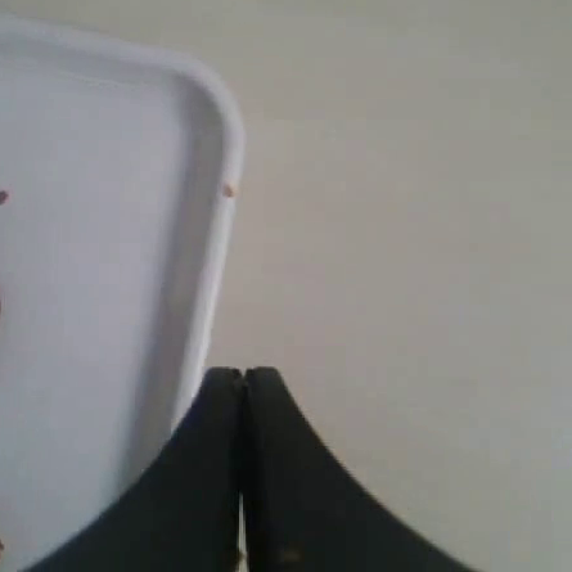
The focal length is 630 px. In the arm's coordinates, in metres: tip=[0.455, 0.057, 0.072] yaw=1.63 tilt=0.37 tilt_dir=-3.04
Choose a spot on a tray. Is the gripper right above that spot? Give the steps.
Tray: at (109, 140)
Where the gripper would land: (239, 338)
Gap right in the picture ≈ -0.045 m
Gap up in the picture ≈ 0.067 m
Picture right, in the arm's axes = (cos(yaw), sin(yaw)) = (cos(1.63), sin(1.63)) = (-0.059, 0.998)
Picture up, in the arm's axes = (-sin(yaw), cos(yaw)) = (-0.998, -0.059)
Move = gap right × picture right + gap up × picture up = -0.045 × (-0.059, 0.998) + 0.067 × (-0.998, -0.059) = (-0.064, -0.049) m
Goal = tip + move = (0.455, 0.057) + (-0.064, -0.049) = (0.391, 0.008) m
Distance to move = √((-0.064)² + (-0.049)²) = 0.081 m
Lined up (within 0.02 m)? 0.081 ≥ 0.02, so no
